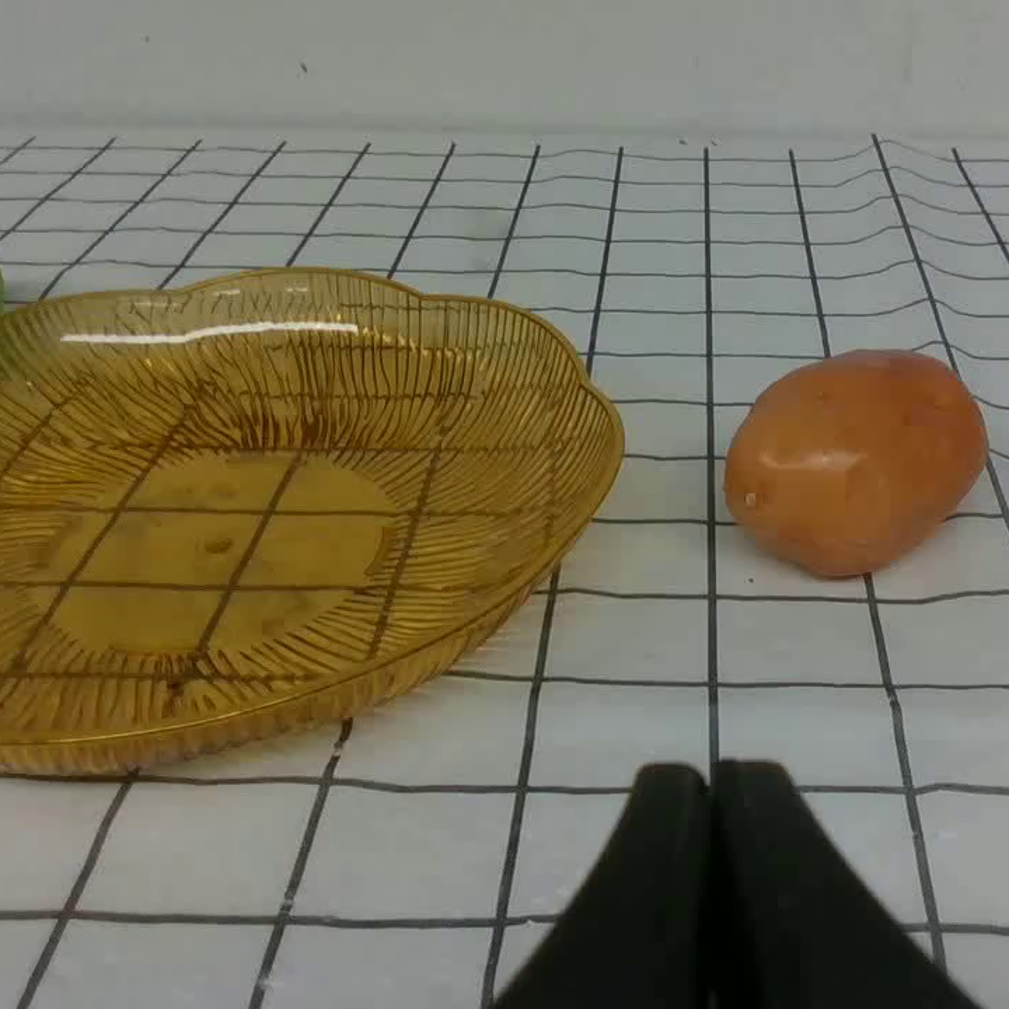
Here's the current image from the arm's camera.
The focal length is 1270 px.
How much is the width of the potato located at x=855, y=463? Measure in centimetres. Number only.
8.4
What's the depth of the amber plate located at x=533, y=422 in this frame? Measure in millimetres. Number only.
426
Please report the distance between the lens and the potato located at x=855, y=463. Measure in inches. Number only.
14.0
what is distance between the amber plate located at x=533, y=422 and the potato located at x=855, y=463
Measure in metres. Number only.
0.122
